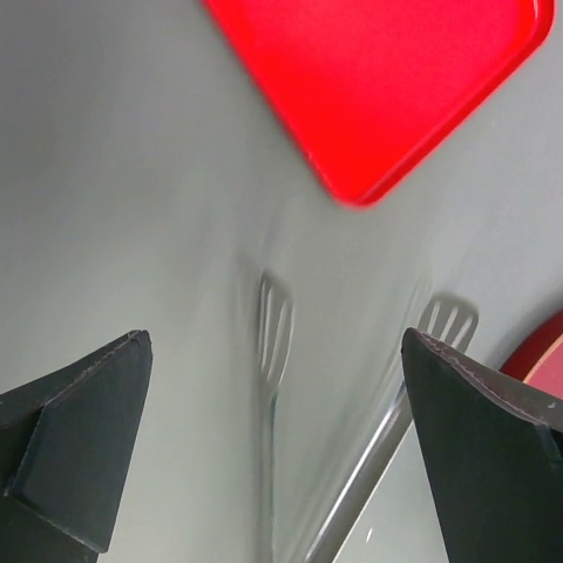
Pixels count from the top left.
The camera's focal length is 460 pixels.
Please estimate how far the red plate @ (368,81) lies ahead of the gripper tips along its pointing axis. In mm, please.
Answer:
about 160 mm
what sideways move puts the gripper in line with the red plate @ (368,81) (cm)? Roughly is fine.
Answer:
5 cm to the right
